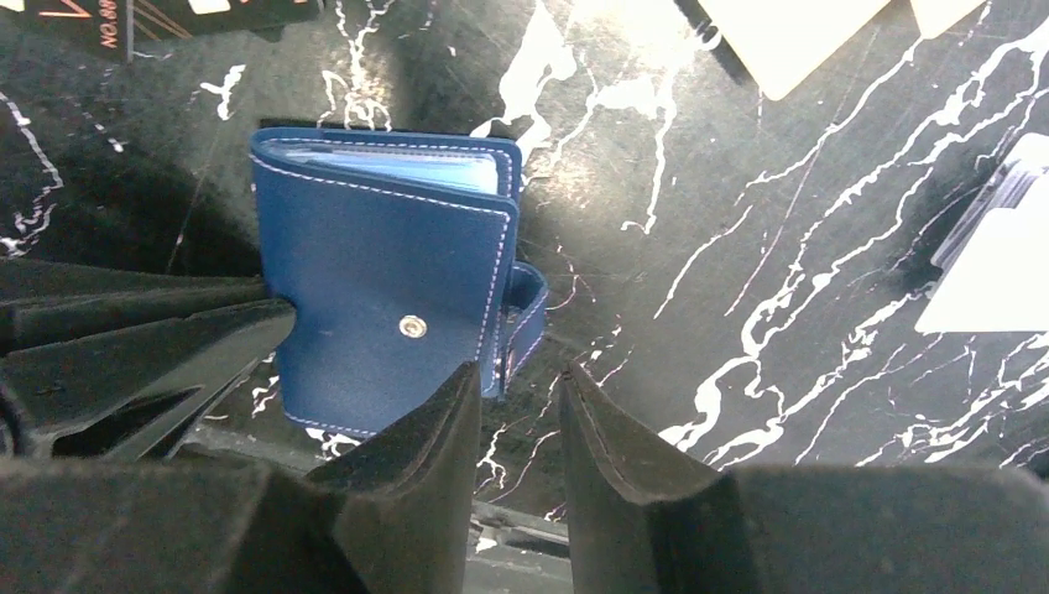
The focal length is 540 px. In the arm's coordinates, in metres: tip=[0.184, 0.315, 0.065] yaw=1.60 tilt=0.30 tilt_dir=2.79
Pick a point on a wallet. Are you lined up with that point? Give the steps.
Wallet: at (387, 204)
Where the gripper would land: (507, 309)
Error right in the image ≈ -0.033 m
Error up in the image ≈ 0.038 m
Image right, in the arm's axes = (cos(yaw), sin(yaw)) = (cos(1.60), sin(1.60)) = (-0.029, 1.000)
Image up, in the arm's axes = (-sin(yaw), cos(yaw)) = (-1.000, -0.029)
Move = error right × image right + error up × image up = -0.033 × (-0.029, 1.000) + 0.038 × (-1.000, -0.029) = (-0.037, -0.034) m
Target = tip + move = (0.184, 0.315) + (-0.037, -0.034) = (0.147, 0.281) m
Distance to move = √((-0.037)² + (-0.034)²) = 0.050 m
Lined up (within 0.02 m)? 0.050 ≥ 0.02, so no
